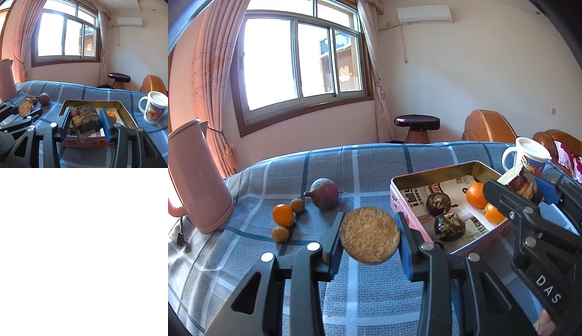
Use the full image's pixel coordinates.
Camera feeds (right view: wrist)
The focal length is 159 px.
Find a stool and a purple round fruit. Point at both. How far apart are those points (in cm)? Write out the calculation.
Stool: at (416, 126), depth ≈ 181.2 cm
Purple round fruit: at (325, 193), depth ≈ 23.7 cm
Difference across the image ≈ 90.2 cm
Depth difference = 181.2 − 23.7 = 157.5 cm
Total distance = √(difference across the image² + depth difference²) = √(90.2² + 157.5²) = 181.5 cm
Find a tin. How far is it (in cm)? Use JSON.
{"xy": [440, 171], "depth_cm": 25.9}
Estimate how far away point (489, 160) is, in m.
0.29
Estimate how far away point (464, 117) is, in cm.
192.5
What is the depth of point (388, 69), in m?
2.05
